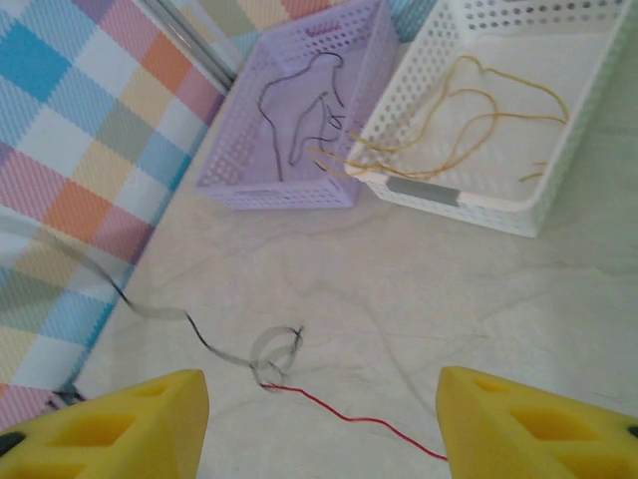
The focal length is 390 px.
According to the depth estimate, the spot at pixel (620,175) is 37 cm from the camera.
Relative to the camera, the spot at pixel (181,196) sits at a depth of 76 cm.
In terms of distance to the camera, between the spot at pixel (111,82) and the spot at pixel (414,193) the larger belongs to the spot at pixel (111,82).
